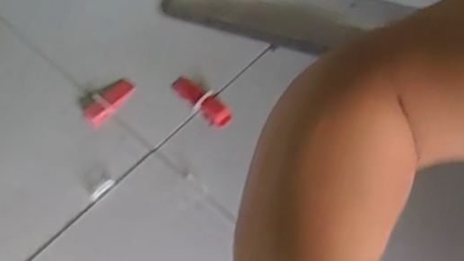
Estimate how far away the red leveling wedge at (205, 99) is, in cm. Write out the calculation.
Edge pixels: (178, 78), (228, 123)
Physical size ≈ 8.4 cm
Size in pixels = √((228 - 178)² + (123 - 78)²) = 67 px
Focal length ≈ 580 px
Depth = focal length · physical size / size in pixels = 580 · 8.4 / 67 = 72.7 cm
